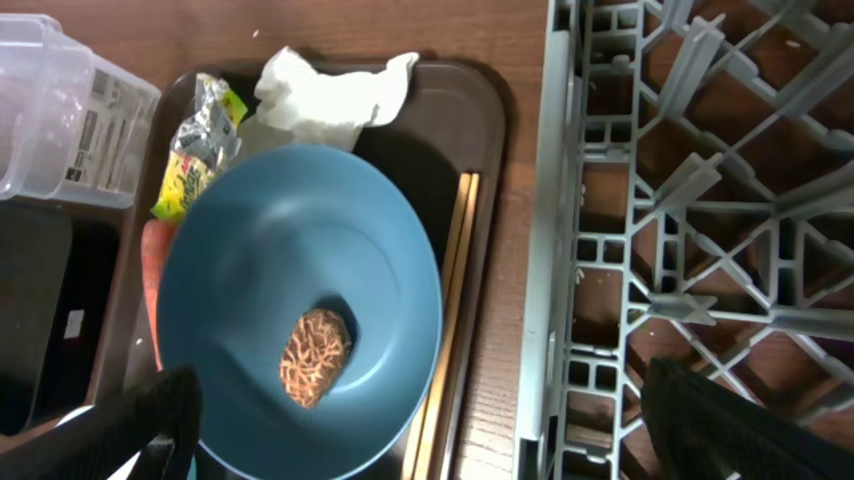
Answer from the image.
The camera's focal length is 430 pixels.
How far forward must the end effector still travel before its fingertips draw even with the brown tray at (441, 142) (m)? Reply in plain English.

Projected onto the approach axis, the distance from the fingertips to the brown tray comes to 0.217 metres.

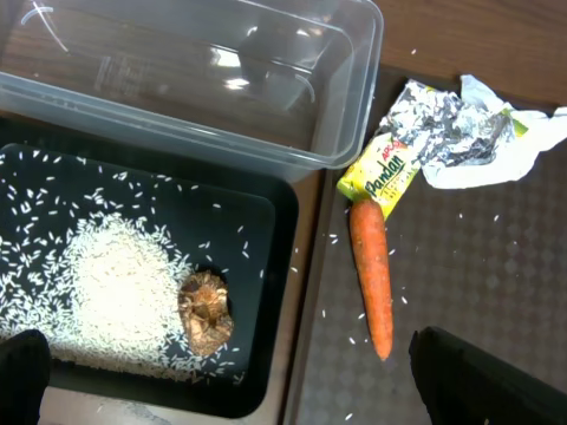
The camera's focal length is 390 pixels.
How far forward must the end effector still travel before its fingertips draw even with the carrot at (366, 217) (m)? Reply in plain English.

Projected onto the approach axis, the distance from the fingertips to the carrot comes to 0.216 metres.

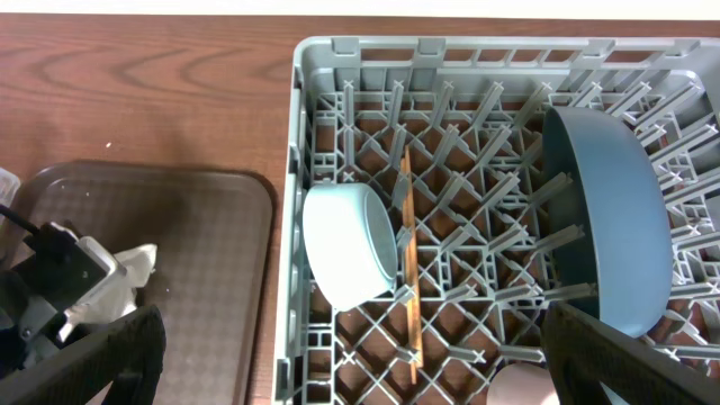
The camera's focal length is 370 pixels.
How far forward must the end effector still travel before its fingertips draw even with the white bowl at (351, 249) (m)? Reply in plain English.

Projected onto the approach axis, the distance from the fingertips to the white bowl at (351, 249) comes to 0.179 metres.

